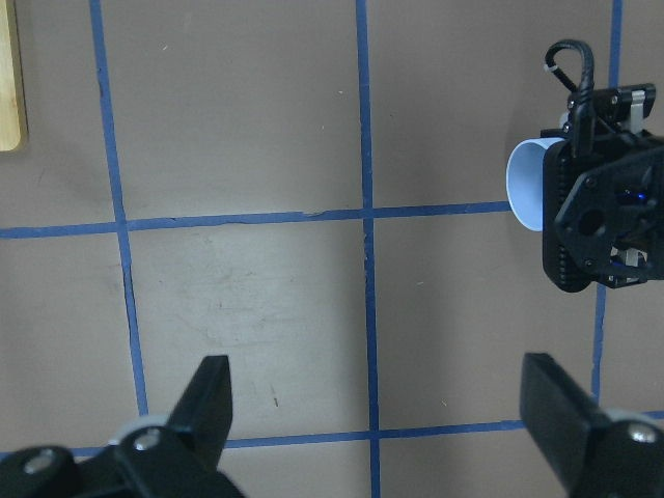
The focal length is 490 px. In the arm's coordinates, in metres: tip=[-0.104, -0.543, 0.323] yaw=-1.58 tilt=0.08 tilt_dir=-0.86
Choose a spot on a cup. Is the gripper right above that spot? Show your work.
Cup: pixel (528, 182)
Spot straight below the gripper: (339, 237)
Gap right in the picture ≈ 0.175 m
Gap up in the picture ≈ 0.051 m
Picture right, in the arm's axes = (cos(yaw), sin(yaw)) = (cos(-1.58), sin(-1.58)) = (-0.009, -1.000)
Picture up, in the arm's axes = (-sin(yaw), cos(yaw)) = (1.000, -0.009)
Move = gap right · picture right + gap up · picture up = 0.175 · (-0.009, -1.000) + 0.051 · (1.000, -0.009) = (0.049, -0.175) m
New position = tip + move = (-0.104, -0.543) + (0.049, -0.175) = (-0.055, -0.718) m
Length of the move = √(0.049² + (-0.175)²) = 0.182 m
Lined up (within 0.02 m)? 0.182 ≥ 0.02, so no
